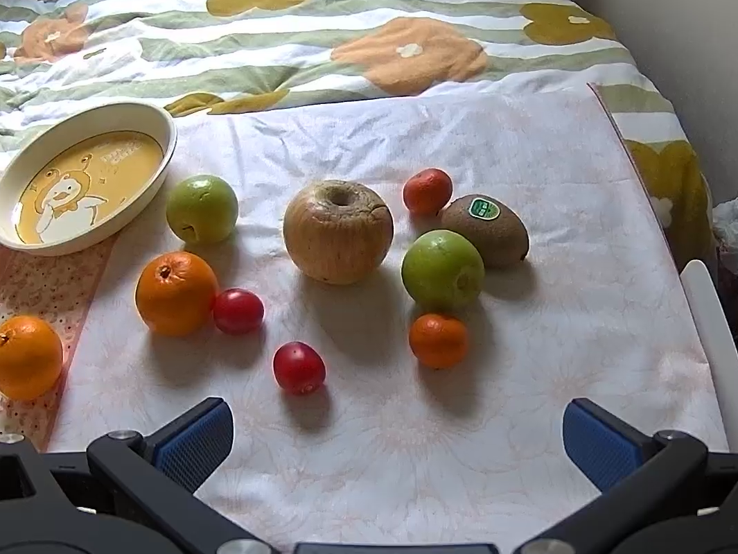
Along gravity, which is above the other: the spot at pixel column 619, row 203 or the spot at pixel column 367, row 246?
spot at pixel column 367, row 246

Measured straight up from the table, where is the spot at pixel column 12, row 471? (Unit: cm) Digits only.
21

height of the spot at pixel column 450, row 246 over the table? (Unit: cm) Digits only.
4

